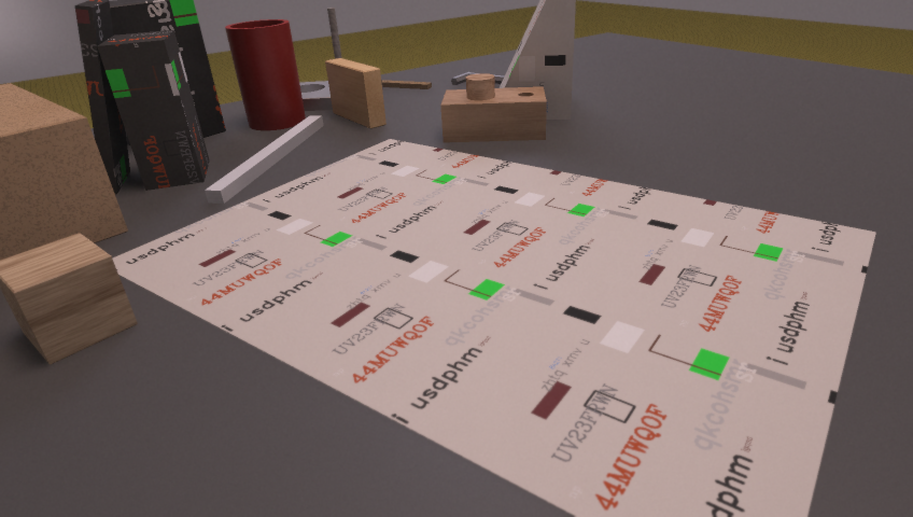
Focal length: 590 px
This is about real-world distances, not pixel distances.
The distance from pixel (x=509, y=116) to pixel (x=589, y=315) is 8 inches.
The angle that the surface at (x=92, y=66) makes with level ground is 90 degrees.
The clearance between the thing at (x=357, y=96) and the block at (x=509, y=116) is 2 inches.
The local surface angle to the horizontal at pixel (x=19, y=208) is 90 degrees.
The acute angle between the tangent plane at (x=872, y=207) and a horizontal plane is 0 degrees.
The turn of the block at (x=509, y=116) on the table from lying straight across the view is 4 degrees.
